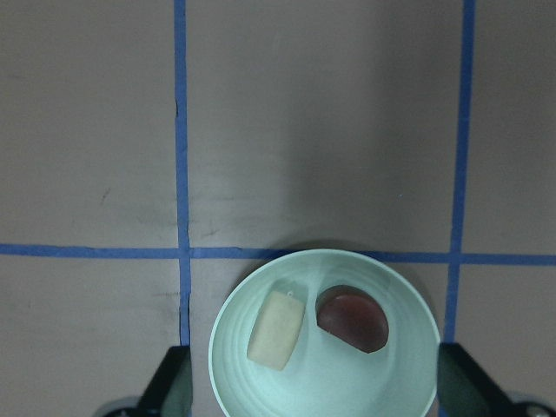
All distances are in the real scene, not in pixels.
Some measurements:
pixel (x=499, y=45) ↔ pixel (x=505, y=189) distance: 12.1 centimetres.
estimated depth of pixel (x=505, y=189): 34.8 centimetres.
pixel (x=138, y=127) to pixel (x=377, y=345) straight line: 27.4 centimetres.
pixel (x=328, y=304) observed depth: 32.6 centimetres.
